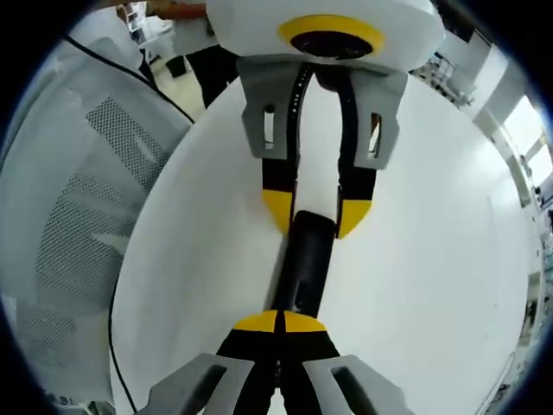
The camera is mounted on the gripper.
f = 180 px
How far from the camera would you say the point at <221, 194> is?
0.17 m
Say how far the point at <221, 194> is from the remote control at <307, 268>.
0.11 m
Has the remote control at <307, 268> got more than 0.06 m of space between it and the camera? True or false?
True
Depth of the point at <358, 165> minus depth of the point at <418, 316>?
-0.03 m
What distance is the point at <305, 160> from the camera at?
0.19 m
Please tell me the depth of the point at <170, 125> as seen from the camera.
0.19 m
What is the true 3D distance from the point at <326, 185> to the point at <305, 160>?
0.04 m
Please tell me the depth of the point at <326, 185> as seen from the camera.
0.18 m
